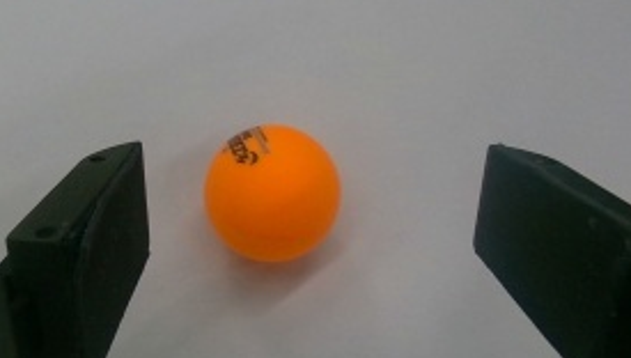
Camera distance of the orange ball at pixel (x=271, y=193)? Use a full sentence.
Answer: The depth of the orange ball at pixel (x=271, y=193) is 13.2 cm.
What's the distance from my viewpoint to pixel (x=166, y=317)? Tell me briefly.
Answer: Measured from the camera, pixel (x=166, y=317) is 14.3 cm away.
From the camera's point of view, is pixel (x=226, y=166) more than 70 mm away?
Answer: yes
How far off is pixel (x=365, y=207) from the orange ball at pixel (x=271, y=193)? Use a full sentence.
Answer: The direct distance between the orange ball at pixel (x=271, y=193) and pixel (x=365, y=207) works out to 5.2 cm.
